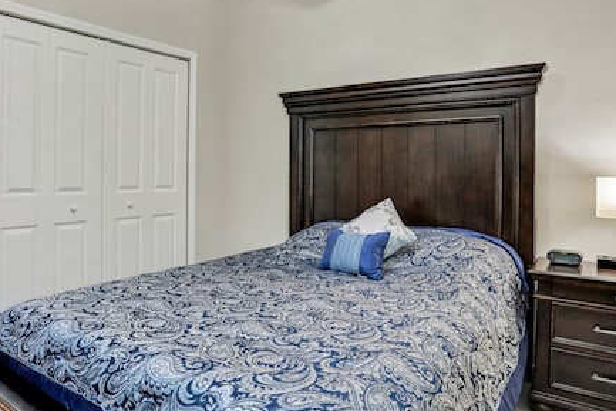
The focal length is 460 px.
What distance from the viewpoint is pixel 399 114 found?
308 centimetres

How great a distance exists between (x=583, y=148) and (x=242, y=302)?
204cm

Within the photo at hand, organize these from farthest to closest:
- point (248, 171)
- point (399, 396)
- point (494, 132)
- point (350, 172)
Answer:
point (248, 171), point (350, 172), point (494, 132), point (399, 396)

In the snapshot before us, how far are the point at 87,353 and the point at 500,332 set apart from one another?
60.3 inches

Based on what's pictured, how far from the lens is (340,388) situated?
1097 millimetres

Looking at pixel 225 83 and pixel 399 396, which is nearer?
pixel 399 396

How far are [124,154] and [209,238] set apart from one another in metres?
1.09

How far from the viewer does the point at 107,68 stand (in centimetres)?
309

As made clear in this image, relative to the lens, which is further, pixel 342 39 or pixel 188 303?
pixel 342 39

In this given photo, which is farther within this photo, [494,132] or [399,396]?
[494,132]

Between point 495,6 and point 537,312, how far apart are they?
70.0 inches

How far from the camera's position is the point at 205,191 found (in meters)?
3.91

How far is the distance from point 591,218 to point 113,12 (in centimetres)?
326

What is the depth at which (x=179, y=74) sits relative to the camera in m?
3.63

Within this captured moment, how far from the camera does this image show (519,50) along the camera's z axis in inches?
108

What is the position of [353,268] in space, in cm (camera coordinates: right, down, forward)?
(22, 30, 234)

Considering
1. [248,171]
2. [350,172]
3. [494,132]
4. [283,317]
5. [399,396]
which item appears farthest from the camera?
[248,171]

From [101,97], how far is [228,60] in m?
1.33

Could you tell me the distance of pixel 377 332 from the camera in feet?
4.86

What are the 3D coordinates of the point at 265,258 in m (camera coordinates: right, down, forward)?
(-0.26, 0.31, 2.77)

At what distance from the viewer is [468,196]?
2874 millimetres

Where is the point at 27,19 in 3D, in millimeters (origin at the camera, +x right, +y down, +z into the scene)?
(-1697, -1126, 2634)

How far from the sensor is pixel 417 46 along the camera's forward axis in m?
3.07
